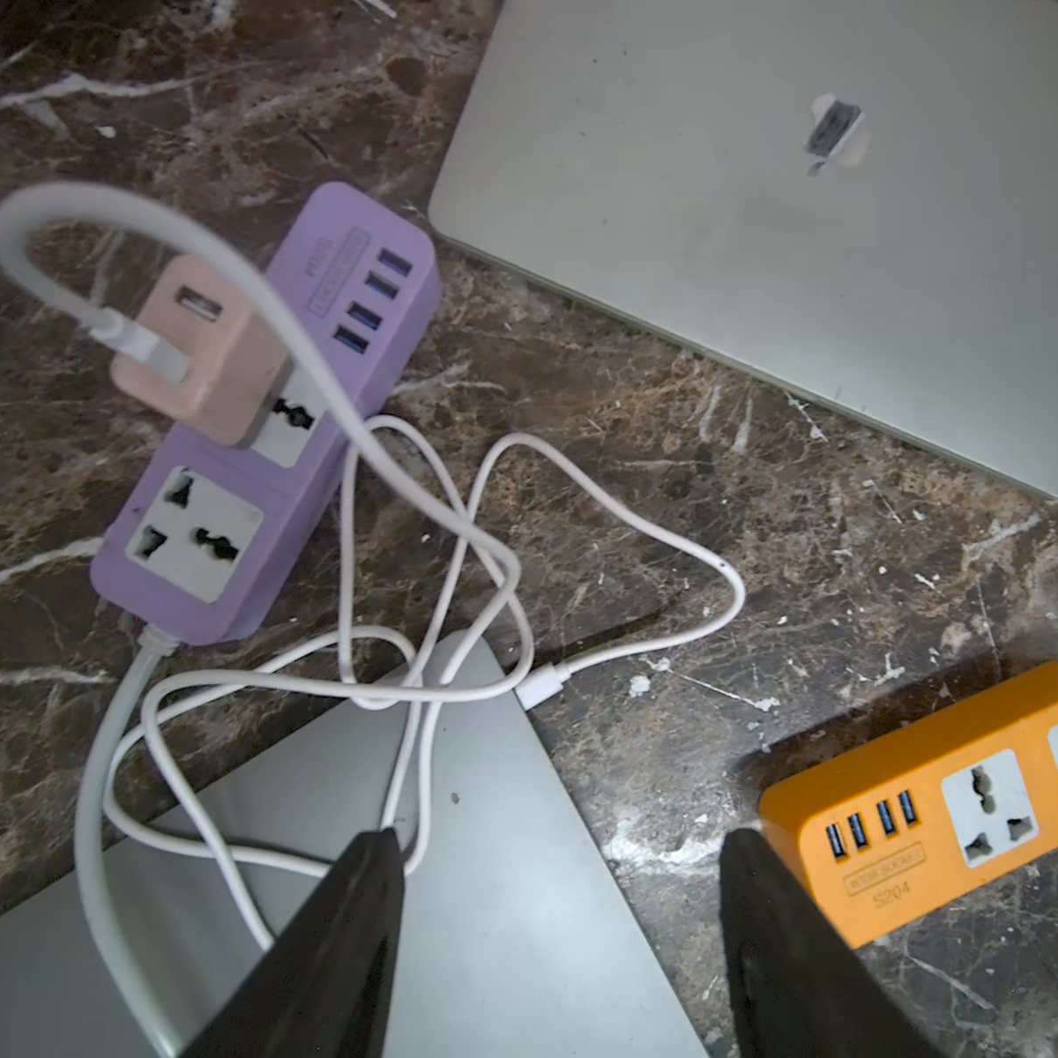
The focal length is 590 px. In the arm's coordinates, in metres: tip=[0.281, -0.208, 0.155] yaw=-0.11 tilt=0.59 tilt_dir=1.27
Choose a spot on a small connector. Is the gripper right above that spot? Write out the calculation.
Small connector: pixel (545, 681)
Spot straight below the gripper: (511, 709)
Gap right in the picture ≈ 0.013 m
Gap up in the picture ≈ 0.009 m
Picture right, in the arm's axes = (cos(yaw), sin(yaw)) = (cos(-0.11), sin(-0.11)) = (0.994, -0.110)
Picture up, in the arm's axes = (-sin(yaw), cos(yaw)) = (0.110, 0.994)
Move = gap right · picture right + gap up · picture up = 0.013 · (0.994, -0.110) + 0.009 · (0.110, 0.994) = (0.014, 0.008) m
Goal = tip + move = (0.281, -0.208) + (0.014, 0.008) = (0.295, -0.200) m
Distance to move = √(0.014² + 0.008²) = 0.016 m
Lined up (within 0.02 m)? 0.016 < 0.02, so yes
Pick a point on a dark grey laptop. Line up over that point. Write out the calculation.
Dark grey laptop: pixel (494, 915)
Spot straight below the gripper: (511, 709)
Gap right in the picture ≈ -0.006 m
Gap up in the picture ≈ -0.070 m
Picture right, in the arm's axes = (cos(yaw), sin(yaw)) = (cos(-0.11), sin(-0.11)) = (0.994, -0.110)
Picture up, in the arm's axes = (-sin(yaw), cos(yaw)) = (0.110, 0.994)
Move = gap right · picture right + gap up · picture up = -0.006 · (0.994, -0.110) + (-0.070) · (0.110, 0.994) = (-0.014, -0.069) m
Goal = tip + move = (0.281, -0.208) + (-0.014, -0.069) = (0.267, -0.277) m
Distance to move = √((-0.014)² + (-0.069)²) = 0.070 m
Lined up before the move (within 0.02 m)? 0.070 ≥ 0.02, so no
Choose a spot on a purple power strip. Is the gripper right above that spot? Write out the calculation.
Purple power strip: pixel (324, 274)
Spot straight below the gripper: (511, 709)
Gap right in the picture ≈ -0.069 m
Gap up in the picture ≈ 0.148 m
Picture right, in the arm's axes = (cos(yaw), sin(yaw)) = (cos(-0.11), sin(-0.11)) = (0.994, -0.110)
Picture up, in the arm's axes = (-sin(yaw), cos(yaw)) = (0.110, 0.994)
Move = gap right · picture right + gap up · picture up = -0.069 · (0.994, -0.110) + 0.148 · (0.110, 0.994) = (-0.052, 0.155) m
Goal = tip + move = (0.281, -0.208) + (-0.052, 0.155) = (0.229, -0.053) m
Distance to move = √((-0.052)² + 0.155²) = 0.163 m
Lined up (within 0.02 m)? 0.163 ≥ 0.02, so no
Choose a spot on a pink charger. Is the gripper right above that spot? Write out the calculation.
Pink charger: pixel (201, 353)
Spot straight below the gripper: (511, 709)
Gap right in the picture ≈ -0.089 m
Gap up in the picture ≈ 0.103 m
Picture right, in the arm's axes = (cos(yaw), sin(yaw)) = (cos(-0.11), sin(-0.11)) = (0.994, -0.110)
Picture up, in the arm's axes = (-sin(yaw), cos(yaw)) = (0.110, 0.994)
Move = gap right · picture right + gap up · picture up = -0.089 · (0.994, -0.110) + 0.103 · (0.110, 0.994) = (-0.077, 0.112) m
Goal = tip + move = (0.281, -0.208) + (-0.077, 0.112) = (0.204, -0.096) m
Distance to move = √((-0.077)² + 0.112²) = 0.136 m
Lined up (within 0.02 m)? 0.136 ≥ 0.02, so no
